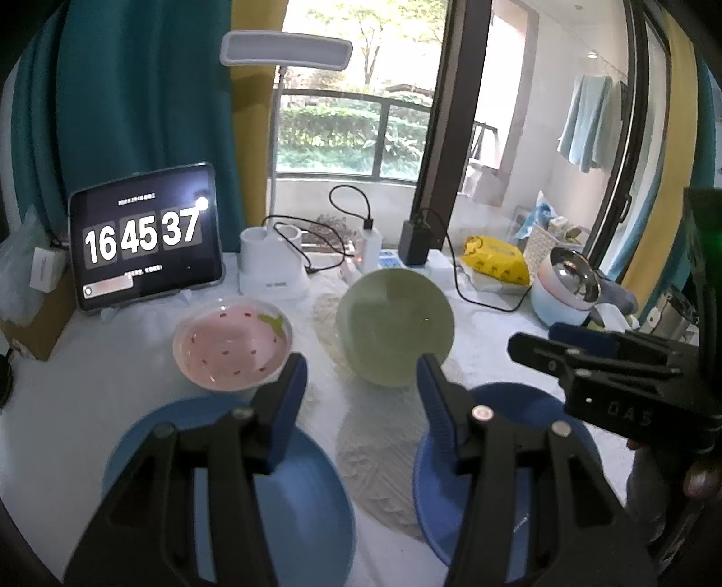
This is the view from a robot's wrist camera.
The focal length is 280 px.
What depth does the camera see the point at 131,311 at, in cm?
29.0 cm
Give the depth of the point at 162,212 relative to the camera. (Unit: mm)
302 mm
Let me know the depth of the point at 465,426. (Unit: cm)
7.3 cm
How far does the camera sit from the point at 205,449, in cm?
6.5 cm
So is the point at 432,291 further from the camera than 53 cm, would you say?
No
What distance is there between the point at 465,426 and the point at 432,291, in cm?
19.4 cm
